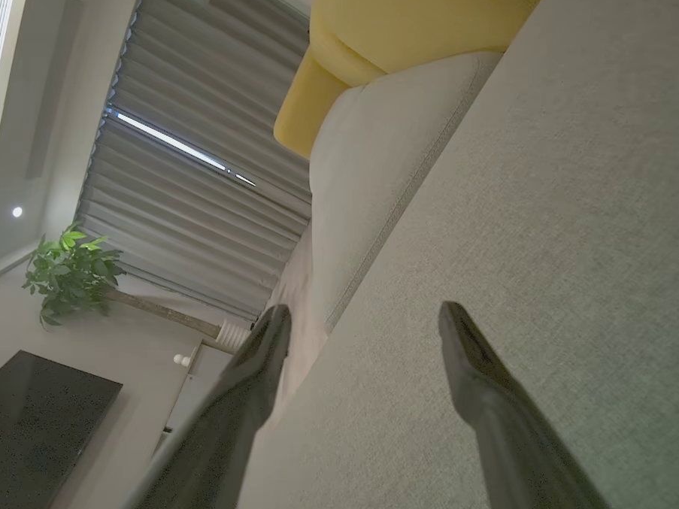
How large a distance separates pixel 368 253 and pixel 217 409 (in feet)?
1.838

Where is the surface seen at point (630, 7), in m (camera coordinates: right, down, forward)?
(0.180, -0.154, 0.224)

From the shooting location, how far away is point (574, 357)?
151 millimetres

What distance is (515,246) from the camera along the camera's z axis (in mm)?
214

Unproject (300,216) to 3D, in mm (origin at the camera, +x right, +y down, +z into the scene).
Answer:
(-400, -382, 3896)

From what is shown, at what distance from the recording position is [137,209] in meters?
3.793

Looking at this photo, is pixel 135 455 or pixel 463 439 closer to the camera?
pixel 463 439

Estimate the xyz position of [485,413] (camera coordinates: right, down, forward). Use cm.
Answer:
(2.9, 3.2, 7.0)

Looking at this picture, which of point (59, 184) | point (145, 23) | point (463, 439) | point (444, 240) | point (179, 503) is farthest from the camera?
point (59, 184)

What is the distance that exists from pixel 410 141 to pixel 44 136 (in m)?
3.788

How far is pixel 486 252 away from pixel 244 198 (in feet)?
12.337

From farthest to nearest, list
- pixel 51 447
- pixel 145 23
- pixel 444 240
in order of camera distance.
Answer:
pixel 145 23
pixel 51 447
pixel 444 240

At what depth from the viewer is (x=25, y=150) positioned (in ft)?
10.238

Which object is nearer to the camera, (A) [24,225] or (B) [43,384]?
(B) [43,384]

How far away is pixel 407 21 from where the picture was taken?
0.754 m

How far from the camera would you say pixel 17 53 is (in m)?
2.731

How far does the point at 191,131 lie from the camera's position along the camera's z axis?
3.560 meters

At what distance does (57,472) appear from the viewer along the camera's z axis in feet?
6.645

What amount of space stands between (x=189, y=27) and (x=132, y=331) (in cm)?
264.8

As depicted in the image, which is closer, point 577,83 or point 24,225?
point 577,83

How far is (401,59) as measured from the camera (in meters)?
1.103

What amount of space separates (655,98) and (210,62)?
3.775 m

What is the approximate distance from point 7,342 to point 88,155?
1.729 metres
